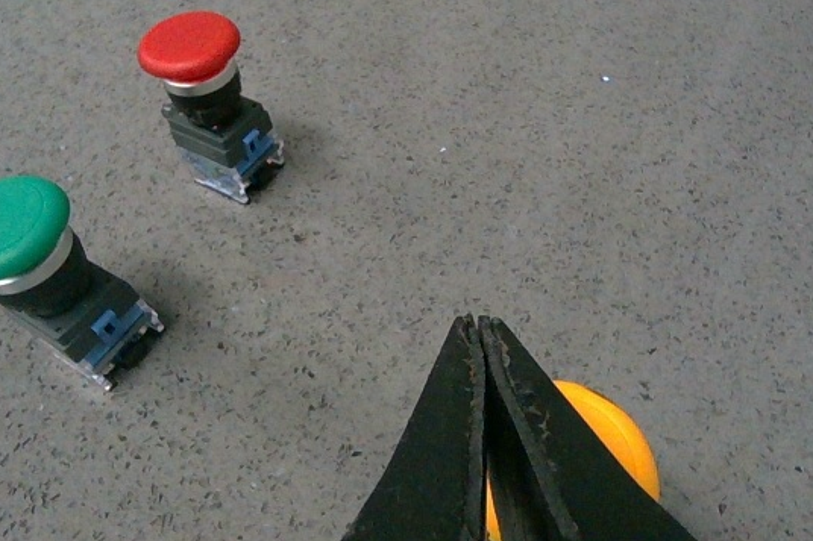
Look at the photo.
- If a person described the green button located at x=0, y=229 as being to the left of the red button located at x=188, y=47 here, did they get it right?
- yes
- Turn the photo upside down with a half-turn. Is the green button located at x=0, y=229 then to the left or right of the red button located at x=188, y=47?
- right
